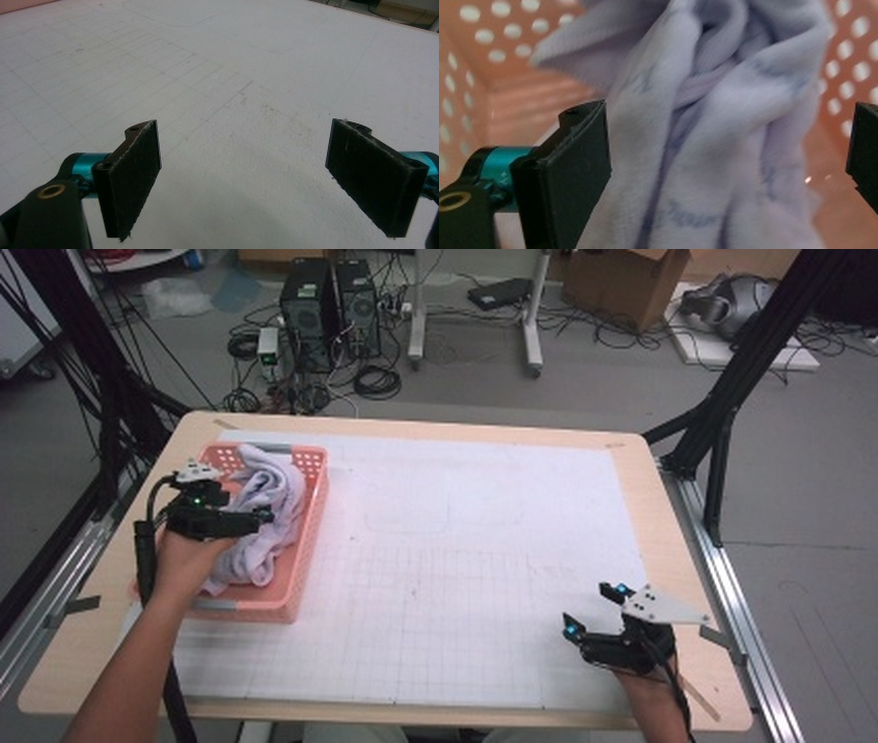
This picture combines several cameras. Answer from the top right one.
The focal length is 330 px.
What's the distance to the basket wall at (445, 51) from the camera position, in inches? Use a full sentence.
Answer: The depth of the basket wall at (445, 51) is 7.3 inches.
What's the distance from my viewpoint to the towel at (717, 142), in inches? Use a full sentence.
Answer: In this image, the depth of the towel at (717, 142) is roughly 4.5 inches.
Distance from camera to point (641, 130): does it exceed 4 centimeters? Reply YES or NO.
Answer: YES
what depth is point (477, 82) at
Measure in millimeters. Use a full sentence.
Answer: The z-distance from the camera to point (477, 82) is 213 millimeters.
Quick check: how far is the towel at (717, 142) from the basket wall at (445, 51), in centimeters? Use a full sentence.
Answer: Taking depth into account, the towel at (717, 142) and the basket wall at (445, 51) are 15.8 centimeters apart.
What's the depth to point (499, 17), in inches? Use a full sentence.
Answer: Point (499, 17) appears at a camera distance of 7.5 inches.
